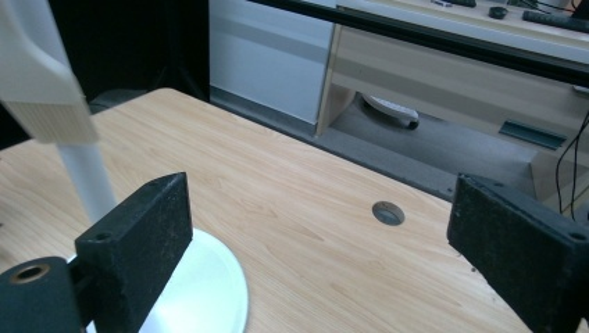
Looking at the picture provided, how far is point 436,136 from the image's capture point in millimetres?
1756

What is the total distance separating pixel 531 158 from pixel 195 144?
1892 mm

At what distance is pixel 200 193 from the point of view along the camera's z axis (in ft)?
1.457

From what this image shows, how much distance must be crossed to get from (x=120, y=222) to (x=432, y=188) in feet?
4.847

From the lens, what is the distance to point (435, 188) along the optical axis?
1381mm

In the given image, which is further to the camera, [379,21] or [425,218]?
[379,21]

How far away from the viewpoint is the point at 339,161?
0.547 metres

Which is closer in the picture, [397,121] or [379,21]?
[379,21]

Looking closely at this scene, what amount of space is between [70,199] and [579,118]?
145.6 cm

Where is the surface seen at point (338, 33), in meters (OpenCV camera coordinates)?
(0.195, -0.583, 1.326)

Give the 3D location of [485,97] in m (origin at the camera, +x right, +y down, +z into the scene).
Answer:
(0.736, -0.263, 1.152)

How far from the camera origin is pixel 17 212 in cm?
38.0

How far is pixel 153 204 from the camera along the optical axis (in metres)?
0.074

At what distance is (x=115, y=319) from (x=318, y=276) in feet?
1.052

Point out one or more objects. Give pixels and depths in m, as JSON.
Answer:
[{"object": "pole", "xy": [86, 172], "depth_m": 0.178}]

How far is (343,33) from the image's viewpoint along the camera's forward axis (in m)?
1.317

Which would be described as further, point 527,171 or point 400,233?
point 527,171

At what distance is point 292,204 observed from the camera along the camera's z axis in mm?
448
